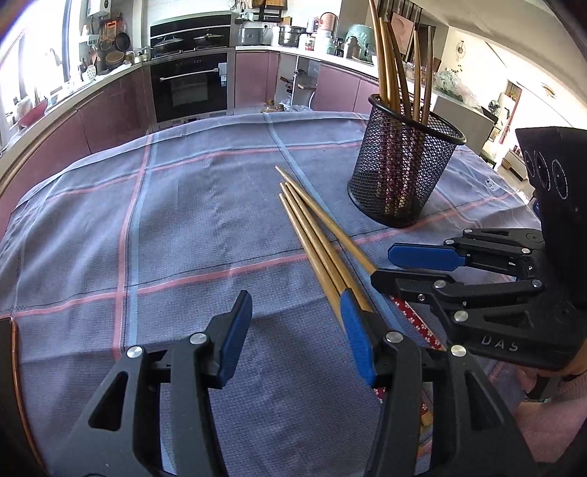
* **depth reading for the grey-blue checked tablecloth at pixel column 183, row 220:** 6.3 inches
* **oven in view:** yes
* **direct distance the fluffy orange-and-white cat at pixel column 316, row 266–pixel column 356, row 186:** not in the image
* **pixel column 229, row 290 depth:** 5.1 inches
